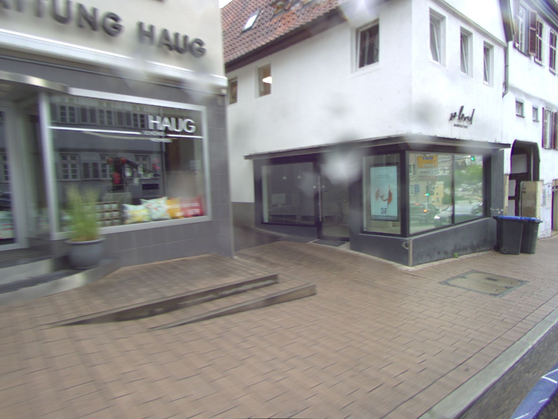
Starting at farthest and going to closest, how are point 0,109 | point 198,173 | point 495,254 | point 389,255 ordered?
point 495,254
point 389,255
point 198,173
point 0,109

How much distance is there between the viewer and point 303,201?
13459mm

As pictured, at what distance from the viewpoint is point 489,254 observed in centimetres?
929

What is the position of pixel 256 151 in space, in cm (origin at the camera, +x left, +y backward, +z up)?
(71, -1083, 174)

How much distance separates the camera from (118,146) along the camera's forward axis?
1059cm

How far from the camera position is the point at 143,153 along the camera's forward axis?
8.92 meters

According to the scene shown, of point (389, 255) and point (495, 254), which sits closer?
point (389, 255)

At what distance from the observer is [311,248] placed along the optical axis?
8.49m

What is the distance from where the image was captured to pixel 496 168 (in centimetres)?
1042

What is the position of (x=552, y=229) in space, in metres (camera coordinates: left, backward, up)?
(-12.01, -15.32, -0.85)

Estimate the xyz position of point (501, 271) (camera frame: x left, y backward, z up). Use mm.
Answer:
(-4557, -7169, -1230)

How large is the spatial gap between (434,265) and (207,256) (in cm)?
475

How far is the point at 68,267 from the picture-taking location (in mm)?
4936

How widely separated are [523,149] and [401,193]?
10.2m

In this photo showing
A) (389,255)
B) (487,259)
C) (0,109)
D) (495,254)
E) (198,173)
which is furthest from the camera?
(495,254)

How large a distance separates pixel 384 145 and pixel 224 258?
4.16 metres

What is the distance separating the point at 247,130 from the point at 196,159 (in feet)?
14.4

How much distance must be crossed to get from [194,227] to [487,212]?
348 inches

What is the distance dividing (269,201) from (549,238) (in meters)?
11.4

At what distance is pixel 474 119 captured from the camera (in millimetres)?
9130

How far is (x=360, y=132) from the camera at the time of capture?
8172 mm

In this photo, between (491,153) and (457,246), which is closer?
(457,246)

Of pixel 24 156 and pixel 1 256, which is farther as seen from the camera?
pixel 24 156
